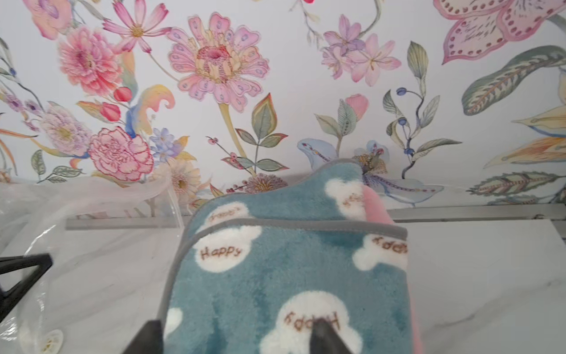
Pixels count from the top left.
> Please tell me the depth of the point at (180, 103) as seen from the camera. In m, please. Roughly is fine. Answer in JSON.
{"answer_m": 0.48}
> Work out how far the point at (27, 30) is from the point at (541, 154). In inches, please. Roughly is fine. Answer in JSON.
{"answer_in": 31}
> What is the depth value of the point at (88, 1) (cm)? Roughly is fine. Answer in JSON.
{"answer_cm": 38}
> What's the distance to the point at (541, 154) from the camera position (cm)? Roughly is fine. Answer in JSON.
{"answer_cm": 48}
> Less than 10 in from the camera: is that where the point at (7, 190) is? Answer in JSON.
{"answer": false}
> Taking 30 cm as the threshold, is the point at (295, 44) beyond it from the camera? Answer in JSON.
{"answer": true}
